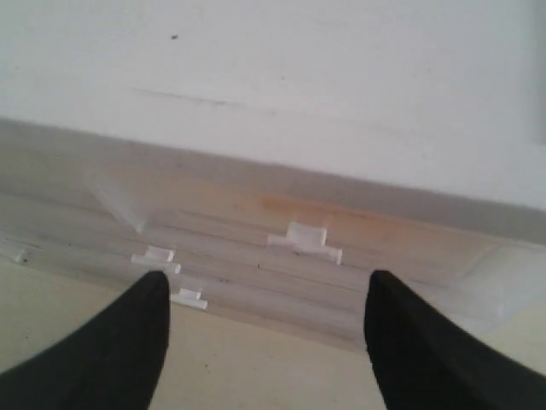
the white tab handle near <305, 240> left-right relation to gripper	right
